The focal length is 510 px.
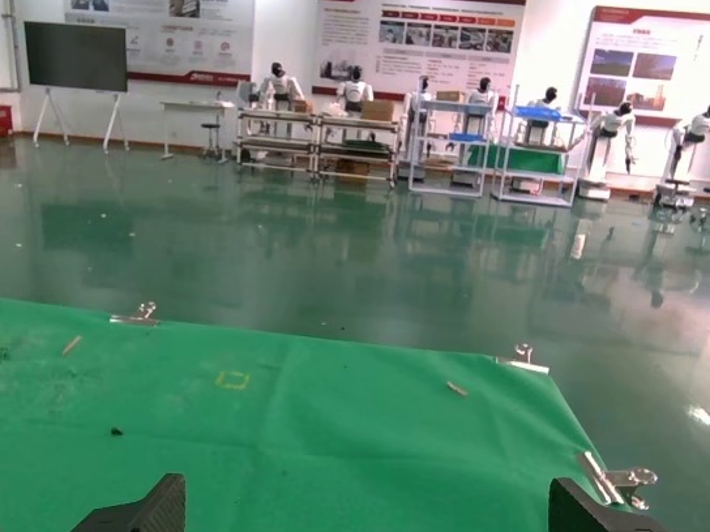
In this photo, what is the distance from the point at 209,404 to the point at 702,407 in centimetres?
194.1

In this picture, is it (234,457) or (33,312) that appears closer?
(234,457)

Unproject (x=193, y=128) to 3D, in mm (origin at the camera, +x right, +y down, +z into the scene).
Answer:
(-1734, -1480, 5441)

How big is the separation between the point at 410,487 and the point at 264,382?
0.245 meters

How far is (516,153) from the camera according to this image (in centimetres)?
476.5

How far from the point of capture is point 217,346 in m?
0.745

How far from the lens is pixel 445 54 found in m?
4.923

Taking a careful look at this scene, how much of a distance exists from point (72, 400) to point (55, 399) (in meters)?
0.020

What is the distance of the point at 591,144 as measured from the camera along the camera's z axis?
15.905 feet

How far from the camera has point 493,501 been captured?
0.497 metres

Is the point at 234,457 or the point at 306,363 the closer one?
the point at 234,457

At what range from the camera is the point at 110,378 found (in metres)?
0.629

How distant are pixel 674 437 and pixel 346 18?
178.38 inches

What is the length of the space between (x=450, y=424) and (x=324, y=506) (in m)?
0.214

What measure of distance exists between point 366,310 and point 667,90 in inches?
155.96

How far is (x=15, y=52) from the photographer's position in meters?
5.197

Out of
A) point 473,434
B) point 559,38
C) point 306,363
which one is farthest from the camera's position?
point 559,38

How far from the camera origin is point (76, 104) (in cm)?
539.3

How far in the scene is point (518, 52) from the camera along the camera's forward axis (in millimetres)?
4814

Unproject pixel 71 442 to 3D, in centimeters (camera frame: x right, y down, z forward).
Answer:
(-29.0, 18.1, 50.7)

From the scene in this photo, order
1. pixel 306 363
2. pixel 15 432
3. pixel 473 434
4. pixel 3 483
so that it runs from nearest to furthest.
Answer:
pixel 3 483 → pixel 15 432 → pixel 473 434 → pixel 306 363

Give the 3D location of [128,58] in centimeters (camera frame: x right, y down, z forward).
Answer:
(-234.5, -215.7, 519.5)

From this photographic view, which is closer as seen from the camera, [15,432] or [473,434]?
[15,432]
